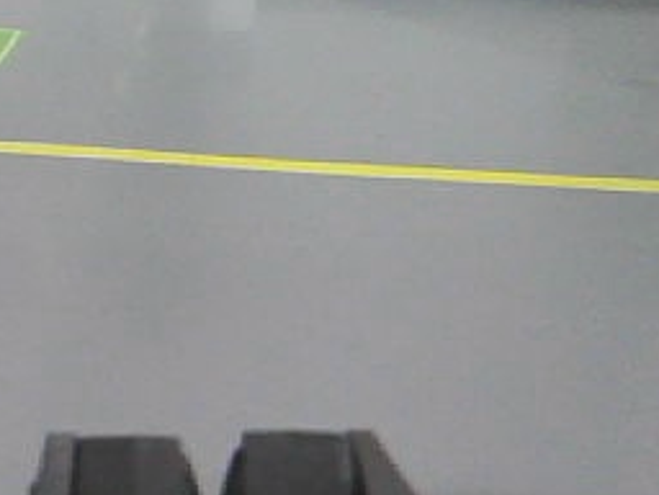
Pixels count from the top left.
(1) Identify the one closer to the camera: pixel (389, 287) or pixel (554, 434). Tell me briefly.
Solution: Measured from the camera, the closer of pixel (389, 287) and pixel (554, 434) is pixel (554, 434).
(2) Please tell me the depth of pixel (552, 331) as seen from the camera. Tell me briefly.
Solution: Pixel (552, 331) lies at roughly 192 centimeters from the camera.
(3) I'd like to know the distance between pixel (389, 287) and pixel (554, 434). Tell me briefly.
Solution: distance from pixel (389, 287) to pixel (554, 434) is roughly 40 centimeters
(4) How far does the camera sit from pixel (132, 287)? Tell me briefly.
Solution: Seen from the camera, pixel (132, 287) lies at a depth of 193 centimeters.
